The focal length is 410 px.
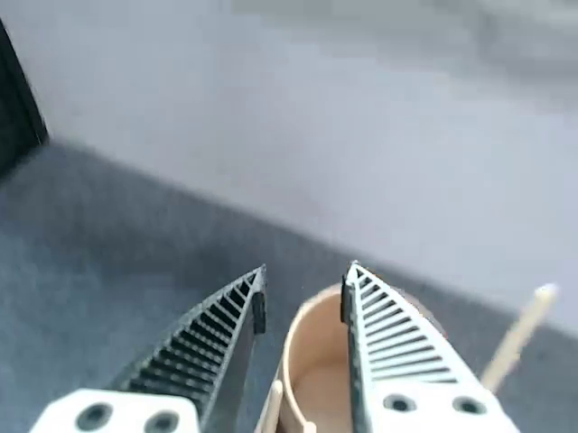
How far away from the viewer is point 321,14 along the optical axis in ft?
1.019

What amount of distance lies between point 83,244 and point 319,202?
0.266 metres

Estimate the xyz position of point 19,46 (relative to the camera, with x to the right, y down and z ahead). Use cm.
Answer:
(-31.0, -19.6, 47.1)

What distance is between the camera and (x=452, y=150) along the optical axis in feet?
1.134

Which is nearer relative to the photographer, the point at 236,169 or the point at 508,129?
the point at 508,129

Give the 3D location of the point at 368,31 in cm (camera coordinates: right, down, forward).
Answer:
(6.0, -13.8, 30.5)

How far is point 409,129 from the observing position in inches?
13.68

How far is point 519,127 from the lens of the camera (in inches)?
12.30

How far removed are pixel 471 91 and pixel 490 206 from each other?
0.374 feet

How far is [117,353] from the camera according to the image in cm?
37.5

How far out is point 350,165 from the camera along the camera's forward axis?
0.399 meters

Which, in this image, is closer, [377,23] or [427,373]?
[427,373]

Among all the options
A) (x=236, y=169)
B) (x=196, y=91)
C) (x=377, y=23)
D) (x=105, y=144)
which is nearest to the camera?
(x=377, y=23)

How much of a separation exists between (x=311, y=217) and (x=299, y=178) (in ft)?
0.195

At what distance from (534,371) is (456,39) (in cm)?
32.2

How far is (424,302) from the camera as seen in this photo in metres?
0.445

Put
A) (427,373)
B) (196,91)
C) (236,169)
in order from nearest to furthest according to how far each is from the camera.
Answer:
(427,373)
(196,91)
(236,169)

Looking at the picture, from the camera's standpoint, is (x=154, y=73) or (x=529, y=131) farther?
(x=154, y=73)

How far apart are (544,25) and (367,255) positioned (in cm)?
28.6

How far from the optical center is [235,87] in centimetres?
38.8

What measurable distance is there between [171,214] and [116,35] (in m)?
0.202

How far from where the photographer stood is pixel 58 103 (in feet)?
1.695

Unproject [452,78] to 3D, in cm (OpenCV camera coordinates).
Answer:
(12.4, -10.2, 30.6)
